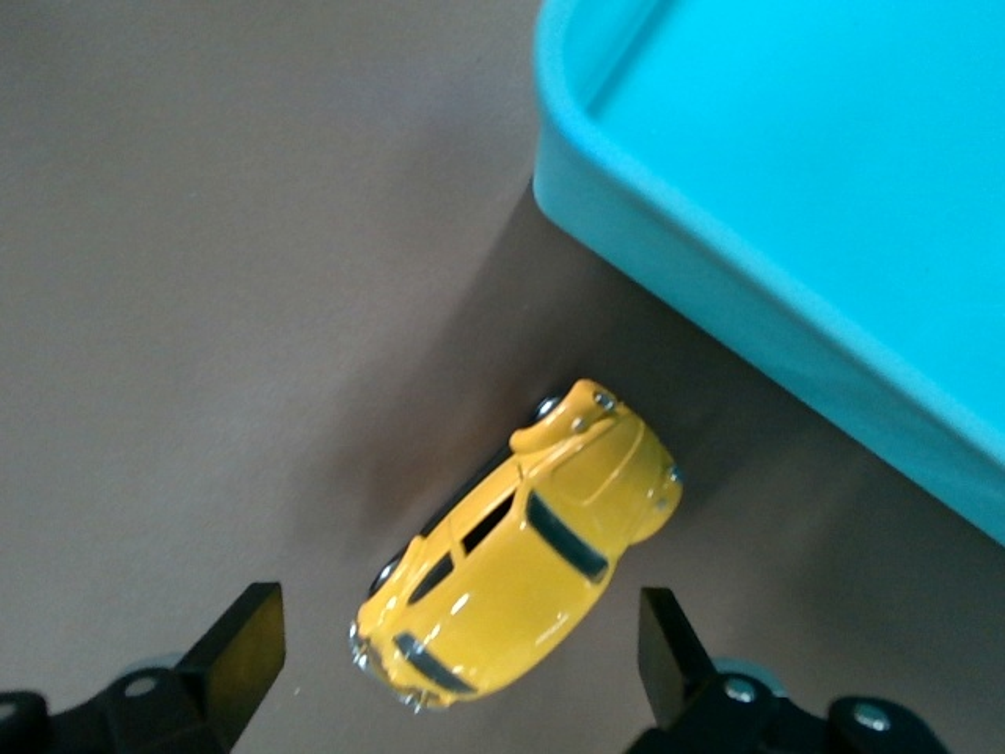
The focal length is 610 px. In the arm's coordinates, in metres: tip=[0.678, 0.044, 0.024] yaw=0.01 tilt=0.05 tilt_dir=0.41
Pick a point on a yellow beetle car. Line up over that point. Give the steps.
Yellow beetle car: pixel (518, 550)
Where the gripper would land: (466, 600)
Error right in the picture ≈ 0.014 m
Error up in the picture ≈ 0.015 m
Picture right, in the arm's axes = (cos(yaw), sin(yaw)) = (cos(0.01), sin(0.01)) = (1.000, 0.010)
Picture up, in the arm's axes = (-sin(yaw), cos(yaw)) = (-0.010, 1.000)
Move = error right × picture right + error up × picture up = 0.014 × (1.000, 0.010) + 0.015 × (-0.010, 1.000) = (0.014, 0.015) m
New position = tip + move = (0.678, 0.044) + (0.014, 0.015) = (0.692, 0.059) m
Length of the move = √(0.014² + 0.015²) = 0.021 m
Lined up before moving (within 0.02 m)? 0.021 ≥ 0.02, so no
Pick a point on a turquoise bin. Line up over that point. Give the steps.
Turquoise bin: pixel (817, 219)
Where the gripper would land: (466, 600)
Error right in the picture ≈ 0.108 m
Error up in the picture ≈ 0.104 m
Picture right, in the arm's axes = (cos(yaw), sin(yaw)) = (cos(0.01), sin(0.01)) = (1.000, 0.010)
Picture up, in the arm's axes = (-sin(yaw), cos(yaw)) = (-0.010, 1.000)
Move = error right × picture right + error up × picture up = 0.108 × (1.000, 0.010) + 0.104 × (-0.010, 1.000) = (0.107, 0.105) m
New position = tip + move = (0.678, 0.044) + (0.107, 0.105) = (0.785, 0.149) m
Length of the move = √(0.107² + 0.105²) = 0.150 m
Lined up before moving (within 0.02 m)? 0.150 ≥ 0.02, so no
